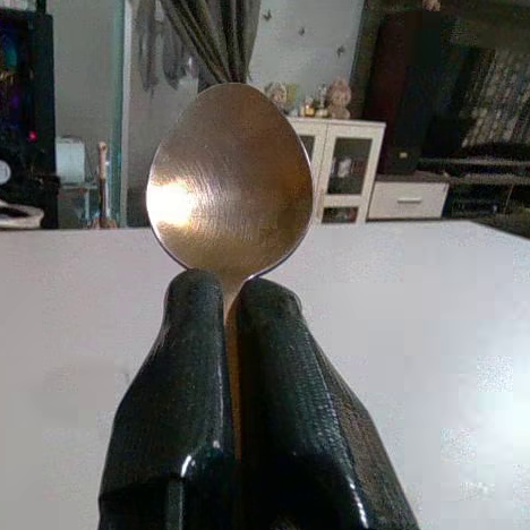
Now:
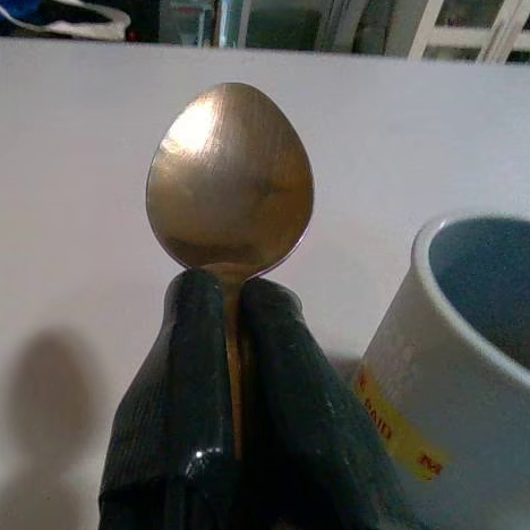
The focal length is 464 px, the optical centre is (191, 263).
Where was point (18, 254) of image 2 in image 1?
[14, 352]
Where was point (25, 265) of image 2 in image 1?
[20, 357]
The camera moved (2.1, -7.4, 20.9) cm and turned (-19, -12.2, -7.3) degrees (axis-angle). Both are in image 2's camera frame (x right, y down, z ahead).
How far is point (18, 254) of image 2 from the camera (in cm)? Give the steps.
In image 1: (14, 352)
Lens distortion: small
With the camera's turn undone = (14, 352) rotated by (19, 12.2, 7.3) degrees = (121, 180)
Parallax in x = 121 - 18 = 103 px
Pixels from centre = 121 - 191 = -70 px
Depth = (focal length * move right - pixels from centre * move ahead) / parallax = (464 * 2.1 - (-70) * 20.9) / 103 = (974.4 - (-1463)) / 103 = 2437.4 / 103 = 23.7 cm
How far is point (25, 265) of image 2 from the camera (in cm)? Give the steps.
In image 1: (20, 357)
Lens distortion: small
With the camera's turn undone = (20, 357) rotated by (19, 12.2, 7.3) degrees = (126, 185)
Parallax in x = 126 - 25 = 101 px
Pixels from centre = 126 - 191 = -65 px
Depth = (focal length * move right - pixels from centre * move ahead) / parallax = (464 * 2.1 - (-65) * 20.9) / 101 = (974.4 - (-1358.5)) / 101 = 2332.9 / 101 = 23.1 cm
